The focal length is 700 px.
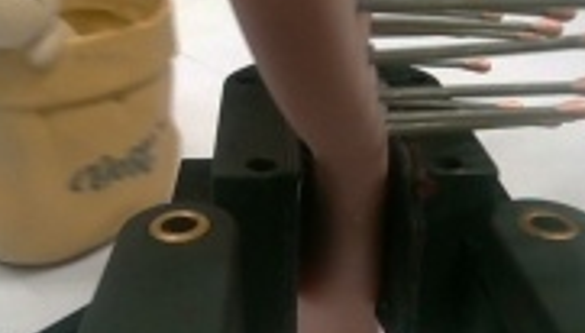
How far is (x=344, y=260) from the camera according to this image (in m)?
0.09

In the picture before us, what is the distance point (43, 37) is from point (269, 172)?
0.13 metres

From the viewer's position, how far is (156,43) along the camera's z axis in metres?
0.22

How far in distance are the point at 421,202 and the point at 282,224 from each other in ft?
0.06

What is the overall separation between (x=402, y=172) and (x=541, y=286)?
0.080 ft

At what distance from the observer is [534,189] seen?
294mm

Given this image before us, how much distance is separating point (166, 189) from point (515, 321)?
19.5cm

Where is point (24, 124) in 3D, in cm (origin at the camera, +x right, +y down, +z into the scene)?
(-7.8, -1.2, 20.3)

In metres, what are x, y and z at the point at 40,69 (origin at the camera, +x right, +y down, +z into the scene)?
(-0.071, -0.027, 0.196)

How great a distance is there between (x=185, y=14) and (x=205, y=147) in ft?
0.51

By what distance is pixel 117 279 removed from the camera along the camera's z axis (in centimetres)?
7.1

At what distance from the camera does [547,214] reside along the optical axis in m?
0.08

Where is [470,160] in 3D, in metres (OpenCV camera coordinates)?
(0.022, -0.001, 0.087)

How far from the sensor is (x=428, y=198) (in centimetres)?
8.3

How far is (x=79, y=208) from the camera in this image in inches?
8.75

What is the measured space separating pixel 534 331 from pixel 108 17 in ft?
0.73

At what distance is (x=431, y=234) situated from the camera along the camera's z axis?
0.08m

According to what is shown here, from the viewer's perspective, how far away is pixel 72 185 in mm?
217
